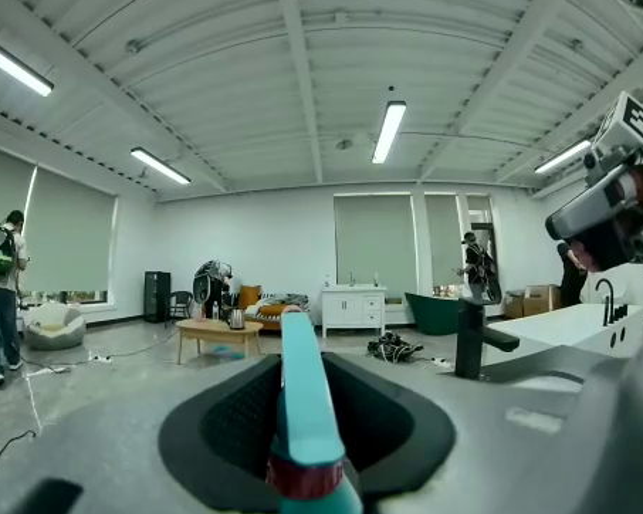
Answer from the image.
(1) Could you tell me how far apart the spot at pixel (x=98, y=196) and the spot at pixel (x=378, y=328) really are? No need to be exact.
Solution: around 5.6 m
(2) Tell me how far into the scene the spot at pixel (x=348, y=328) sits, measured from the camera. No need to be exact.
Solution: around 3.8 m
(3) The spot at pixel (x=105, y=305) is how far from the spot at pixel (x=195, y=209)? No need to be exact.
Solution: around 2.7 m
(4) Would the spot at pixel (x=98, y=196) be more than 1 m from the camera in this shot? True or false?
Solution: true
